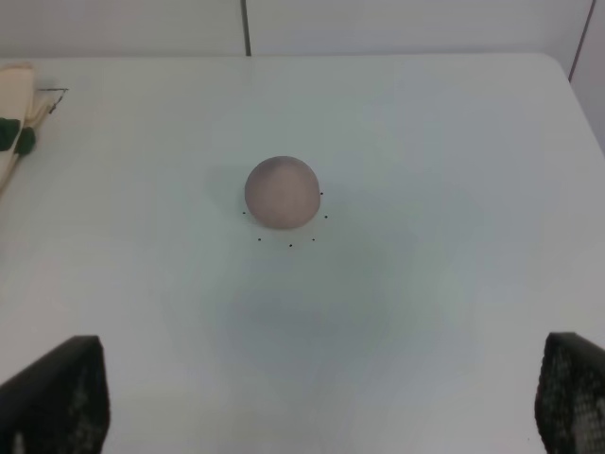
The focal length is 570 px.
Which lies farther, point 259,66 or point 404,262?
point 259,66

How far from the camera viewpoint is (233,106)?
621mm

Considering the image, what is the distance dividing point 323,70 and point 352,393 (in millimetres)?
406

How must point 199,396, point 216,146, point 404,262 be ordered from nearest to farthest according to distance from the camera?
point 199,396, point 404,262, point 216,146

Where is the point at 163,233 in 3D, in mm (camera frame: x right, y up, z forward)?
(-121, -5, 495)

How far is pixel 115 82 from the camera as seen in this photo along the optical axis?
65.3cm

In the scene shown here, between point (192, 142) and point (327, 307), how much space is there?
0.783 feet

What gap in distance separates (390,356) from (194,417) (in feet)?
0.47

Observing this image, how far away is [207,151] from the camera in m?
0.57

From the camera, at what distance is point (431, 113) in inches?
24.18

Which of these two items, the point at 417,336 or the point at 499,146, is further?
the point at 499,146

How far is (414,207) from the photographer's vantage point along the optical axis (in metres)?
0.52

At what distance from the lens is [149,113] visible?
0.61 metres

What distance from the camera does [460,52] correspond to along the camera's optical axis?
0.70 m

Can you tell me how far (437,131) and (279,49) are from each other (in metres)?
0.23

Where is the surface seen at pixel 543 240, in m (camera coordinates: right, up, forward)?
(0.203, -0.011, 0.493)

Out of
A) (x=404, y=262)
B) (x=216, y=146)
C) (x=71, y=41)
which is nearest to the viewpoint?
(x=404, y=262)

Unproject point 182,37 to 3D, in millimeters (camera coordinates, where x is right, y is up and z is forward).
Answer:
(-146, 229, 696)

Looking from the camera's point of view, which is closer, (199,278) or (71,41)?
(199,278)

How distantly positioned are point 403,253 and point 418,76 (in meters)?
0.27

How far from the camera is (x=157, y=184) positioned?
0.54 m

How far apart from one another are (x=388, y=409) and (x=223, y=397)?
0.364 ft

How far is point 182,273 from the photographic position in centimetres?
46.5
